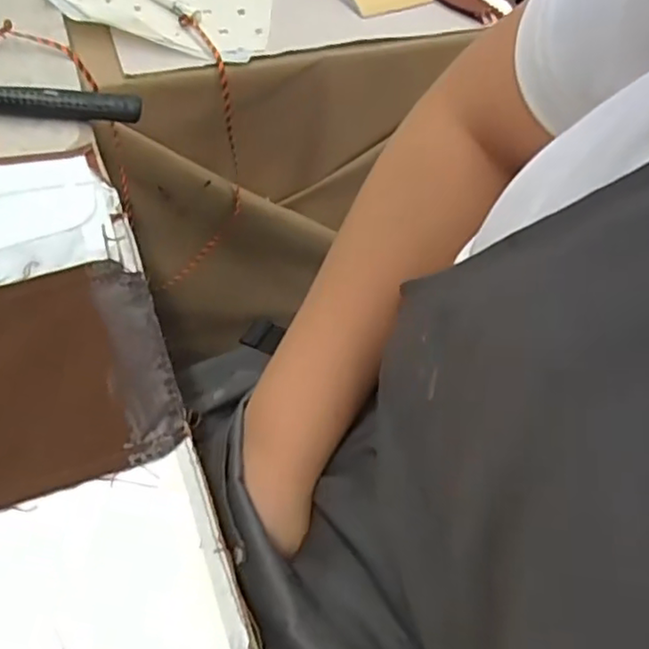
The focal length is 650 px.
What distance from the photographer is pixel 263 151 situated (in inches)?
25.31

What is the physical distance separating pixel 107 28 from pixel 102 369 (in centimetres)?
35.4

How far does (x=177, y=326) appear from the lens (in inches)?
32.67

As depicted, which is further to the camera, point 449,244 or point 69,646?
point 449,244

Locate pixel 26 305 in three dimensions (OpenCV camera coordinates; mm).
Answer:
(-167, -10, 351)

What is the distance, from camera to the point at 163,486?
31.6 centimetres

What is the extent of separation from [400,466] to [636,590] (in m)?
0.126

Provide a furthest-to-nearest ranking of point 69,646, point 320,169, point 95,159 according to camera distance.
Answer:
point 320,169
point 95,159
point 69,646

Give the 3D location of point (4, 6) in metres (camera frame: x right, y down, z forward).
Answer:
(-0.281, -0.278, 0.516)

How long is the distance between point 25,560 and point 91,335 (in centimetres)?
11.2

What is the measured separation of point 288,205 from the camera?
27.85 inches

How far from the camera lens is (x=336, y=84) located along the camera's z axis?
602 mm

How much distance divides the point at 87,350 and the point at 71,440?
4.8cm

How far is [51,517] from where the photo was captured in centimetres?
30.2

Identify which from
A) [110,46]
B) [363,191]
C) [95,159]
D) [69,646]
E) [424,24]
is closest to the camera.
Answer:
[69,646]

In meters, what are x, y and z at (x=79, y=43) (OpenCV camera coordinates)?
(-0.207, -0.238, 0.510)

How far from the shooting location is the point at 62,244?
0.372 meters

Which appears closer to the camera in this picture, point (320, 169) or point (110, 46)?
point (110, 46)

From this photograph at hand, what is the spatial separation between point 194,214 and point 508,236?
1.566 ft

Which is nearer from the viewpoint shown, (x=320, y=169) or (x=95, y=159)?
(x=95, y=159)

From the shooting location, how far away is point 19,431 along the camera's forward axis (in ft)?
1.044

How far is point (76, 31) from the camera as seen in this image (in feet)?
1.700

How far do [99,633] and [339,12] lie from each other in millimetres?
538
